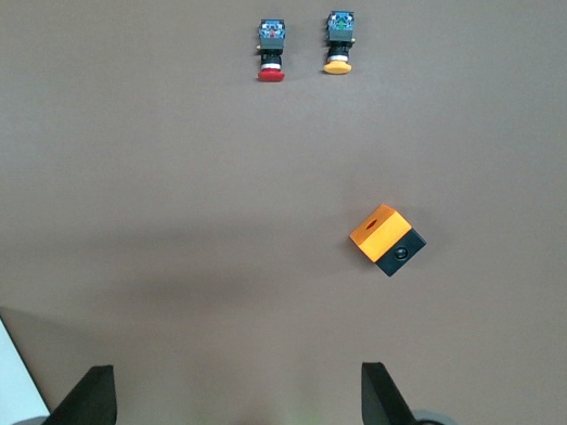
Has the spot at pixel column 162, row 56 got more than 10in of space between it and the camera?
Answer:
Yes
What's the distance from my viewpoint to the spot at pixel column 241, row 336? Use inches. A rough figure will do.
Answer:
27
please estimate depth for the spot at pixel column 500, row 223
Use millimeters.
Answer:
663
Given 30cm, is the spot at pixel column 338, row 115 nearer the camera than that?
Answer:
No
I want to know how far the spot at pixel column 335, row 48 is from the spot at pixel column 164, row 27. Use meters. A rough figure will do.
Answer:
0.25
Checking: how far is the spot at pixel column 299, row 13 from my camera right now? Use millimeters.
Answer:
606
